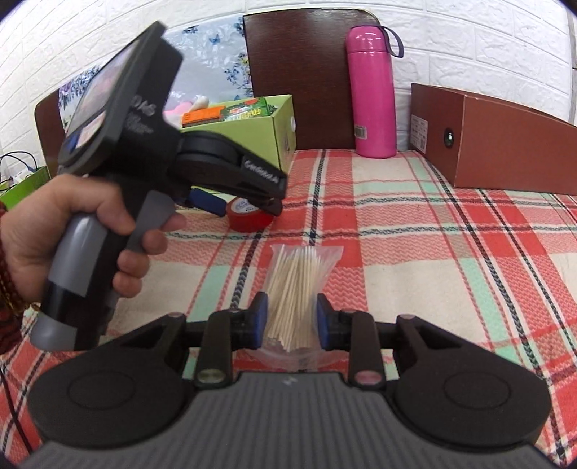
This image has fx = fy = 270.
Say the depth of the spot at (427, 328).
I'd estimate 78 mm.
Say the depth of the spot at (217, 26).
I'd estimate 327 mm.
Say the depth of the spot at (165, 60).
I'd estimate 113 mm.
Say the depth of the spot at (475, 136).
I'd estimate 230 mm.
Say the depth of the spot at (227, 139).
I'd estimate 144 mm.
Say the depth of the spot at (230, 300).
I'd estimate 185 mm.
